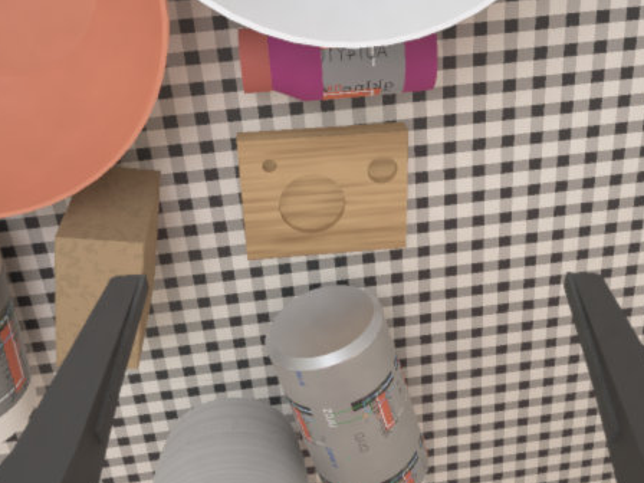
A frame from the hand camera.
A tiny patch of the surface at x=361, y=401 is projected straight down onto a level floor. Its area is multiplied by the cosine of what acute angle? 16°.
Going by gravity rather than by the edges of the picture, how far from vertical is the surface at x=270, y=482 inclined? 0°.
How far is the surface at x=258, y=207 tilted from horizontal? 0°.
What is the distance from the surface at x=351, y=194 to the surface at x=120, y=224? 12 centimeters.
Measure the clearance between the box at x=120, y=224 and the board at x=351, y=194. 4 centimeters.
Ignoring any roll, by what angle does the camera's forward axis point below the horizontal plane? 58°.
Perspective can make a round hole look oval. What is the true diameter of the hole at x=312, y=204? 4 centimeters.
